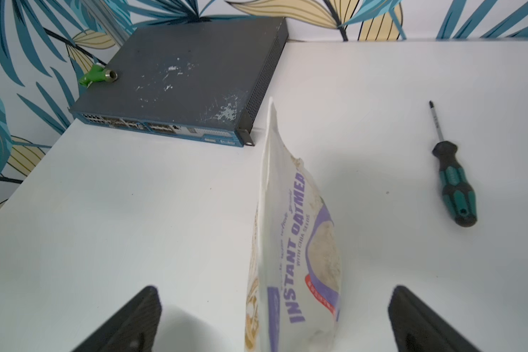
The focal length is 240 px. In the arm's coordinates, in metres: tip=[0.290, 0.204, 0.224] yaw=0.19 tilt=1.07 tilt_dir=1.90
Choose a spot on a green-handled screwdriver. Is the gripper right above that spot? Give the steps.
Green-handled screwdriver: pixel (458, 193)
Spot straight below the gripper: (296, 309)
Error right in the image ≈ 0.166 m
Error up in the image ≈ 0.112 m
Image right, in the arm's axes = (cos(yaw), sin(yaw)) = (cos(0.19), sin(0.19)) = (0.982, 0.189)
Image up, in the arm's axes = (-sin(yaw), cos(yaw)) = (-0.189, 0.982)
Move = error right × image right + error up × image up = 0.166 × (0.982, 0.189) + 0.112 × (-0.189, 0.982) = (0.142, 0.141) m
Goal = tip + move = (0.290, 0.204) + (0.142, 0.141) = (0.432, 0.345) m
Length of the move = √(0.142² + 0.141²) = 0.200 m
Lined up (within 0.02 m)? 0.200 ≥ 0.02, so no
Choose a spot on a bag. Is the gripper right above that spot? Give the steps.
Bag: pixel (294, 276)
Spot straight below the gripper: (296, 309)
Error right in the image ≈ -0.001 m
Error up in the image ≈ 0.016 m
Image right, in the arm's axes = (cos(yaw), sin(yaw)) = (cos(0.19), sin(0.19)) = (0.982, 0.189)
Image up, in the arm's axes = (-sin(yaw), cos(yaw)) = (-0.189, 0.982)
Move = error right × image right + error up × image up = -0.001 × (0.982, 0.189) + 0.016 × (-0.189, 0.982) = (-0.004, 0.016) m
Goal = tip + move = (0.290, 0.204) + (-0.004, 0.016) = (0.286, 0.220) m
Length of the move = √((-0.004)² + 0.016²) = 0.016 m
Lined up (within 0.02 m)? 0.016 < 0.02, so yes
